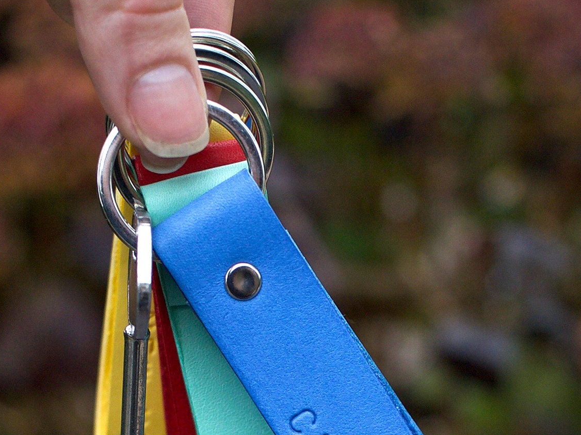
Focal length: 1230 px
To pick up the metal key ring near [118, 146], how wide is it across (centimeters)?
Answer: about 2.9 cm
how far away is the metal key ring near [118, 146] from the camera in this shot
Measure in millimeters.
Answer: about 220 mm
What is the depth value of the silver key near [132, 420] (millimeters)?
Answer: about 216 mm
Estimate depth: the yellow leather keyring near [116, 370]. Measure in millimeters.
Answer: about 247 mm
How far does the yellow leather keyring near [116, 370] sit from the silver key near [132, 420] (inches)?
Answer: about 1.3 in
